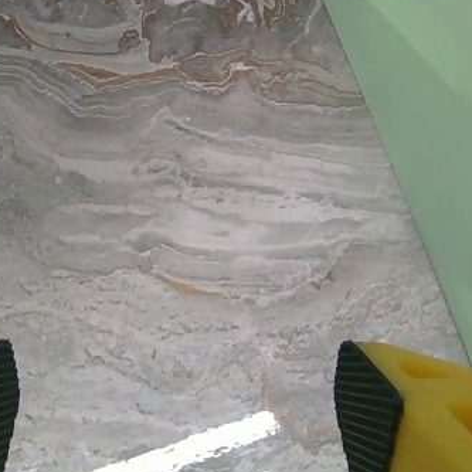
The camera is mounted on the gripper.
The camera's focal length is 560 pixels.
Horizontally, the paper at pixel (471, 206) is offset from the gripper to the right.
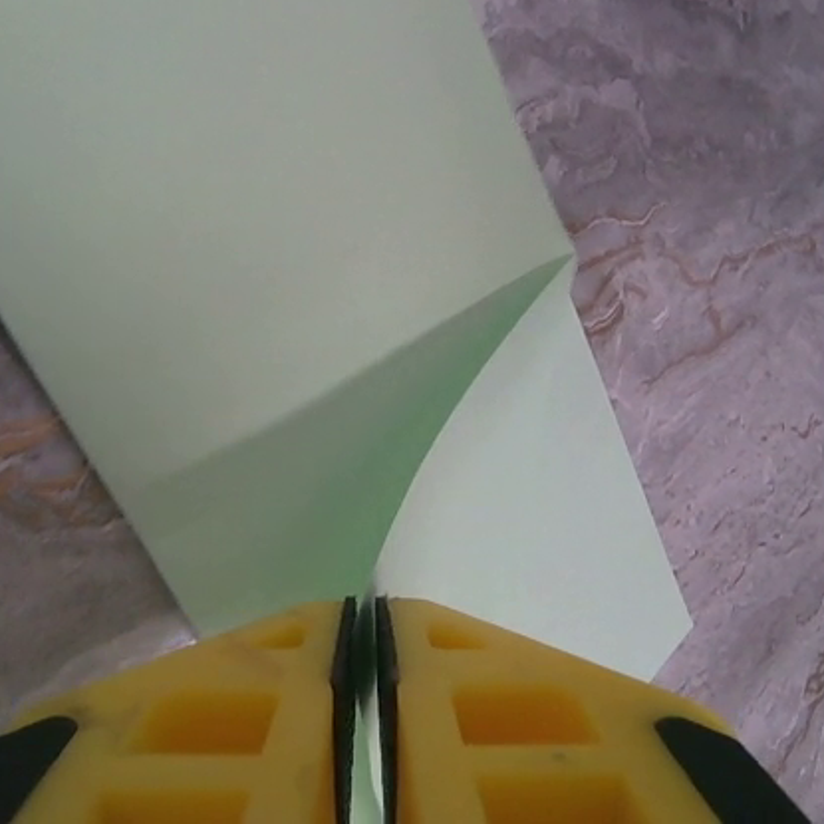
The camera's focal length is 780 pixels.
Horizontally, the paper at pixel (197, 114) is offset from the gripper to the left.
